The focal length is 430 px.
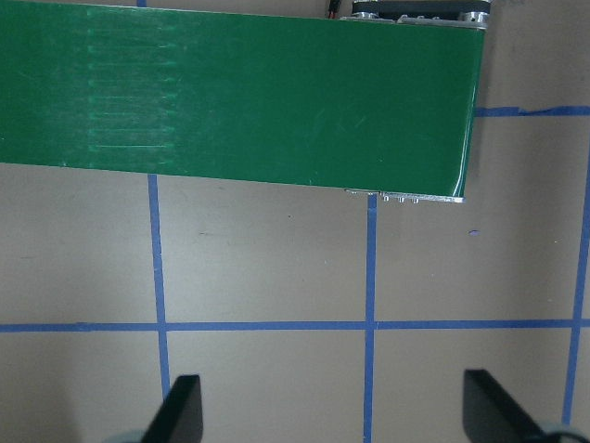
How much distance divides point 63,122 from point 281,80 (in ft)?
0.688

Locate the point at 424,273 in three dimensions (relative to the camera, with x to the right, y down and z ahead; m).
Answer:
(0.150, 0.060, 0.496)

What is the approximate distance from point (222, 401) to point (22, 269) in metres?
0.283

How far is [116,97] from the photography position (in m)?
0.403

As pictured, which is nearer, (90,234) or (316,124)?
(316,124)

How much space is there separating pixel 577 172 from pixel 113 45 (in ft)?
1.641

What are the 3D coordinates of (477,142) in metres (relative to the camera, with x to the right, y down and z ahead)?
(0.201, -0.087, 0.469)

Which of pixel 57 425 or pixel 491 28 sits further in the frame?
pixel 57 425

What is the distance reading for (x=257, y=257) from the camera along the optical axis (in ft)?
1.629

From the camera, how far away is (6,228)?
1.625ft

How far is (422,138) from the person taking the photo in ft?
1.311

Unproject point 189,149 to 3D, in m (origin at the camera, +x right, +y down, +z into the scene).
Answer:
(-0.100, -0.068, 0.406)

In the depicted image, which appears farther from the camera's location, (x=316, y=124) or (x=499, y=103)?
(x=499, y=103)

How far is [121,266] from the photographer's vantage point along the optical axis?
502 millimetres

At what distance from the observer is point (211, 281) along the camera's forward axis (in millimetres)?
503

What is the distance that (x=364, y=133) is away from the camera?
400mm

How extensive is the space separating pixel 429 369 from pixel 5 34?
22.44 inches

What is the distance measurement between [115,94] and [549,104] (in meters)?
0.449

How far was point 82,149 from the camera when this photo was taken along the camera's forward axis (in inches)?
16.10

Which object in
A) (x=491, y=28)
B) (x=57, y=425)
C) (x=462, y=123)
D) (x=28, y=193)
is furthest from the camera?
(x=57, y=425)

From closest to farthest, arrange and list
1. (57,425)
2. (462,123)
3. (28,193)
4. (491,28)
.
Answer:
(462,123) < (491,28) < (28,193) < (57,425)

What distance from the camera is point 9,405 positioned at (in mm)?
537

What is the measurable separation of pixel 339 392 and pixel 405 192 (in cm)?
26.9
